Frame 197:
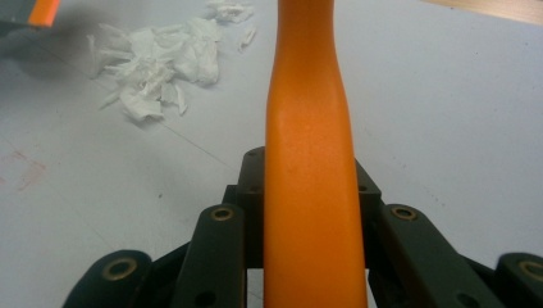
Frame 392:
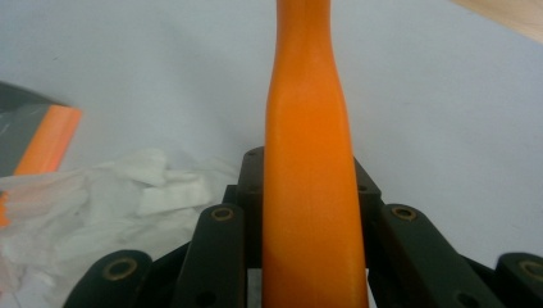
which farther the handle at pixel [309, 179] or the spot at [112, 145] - the spot at [112, 145]
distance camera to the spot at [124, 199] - 14.5cm
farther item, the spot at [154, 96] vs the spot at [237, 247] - the spot at [154, 96]
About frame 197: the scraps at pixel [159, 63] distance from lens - 25.4cm
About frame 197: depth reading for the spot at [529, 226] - 16.9cm
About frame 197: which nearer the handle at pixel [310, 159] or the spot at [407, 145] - the handle at pixel [310, 159]
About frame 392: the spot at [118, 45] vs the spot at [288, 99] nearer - the spot at [288, 99]
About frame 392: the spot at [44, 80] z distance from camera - 17.8cm
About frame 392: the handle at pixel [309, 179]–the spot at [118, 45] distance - 18.0cm
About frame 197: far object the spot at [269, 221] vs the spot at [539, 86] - the spot at [539, 86]
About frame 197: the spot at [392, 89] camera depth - 24.7cm
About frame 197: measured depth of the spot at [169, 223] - 18.9cm
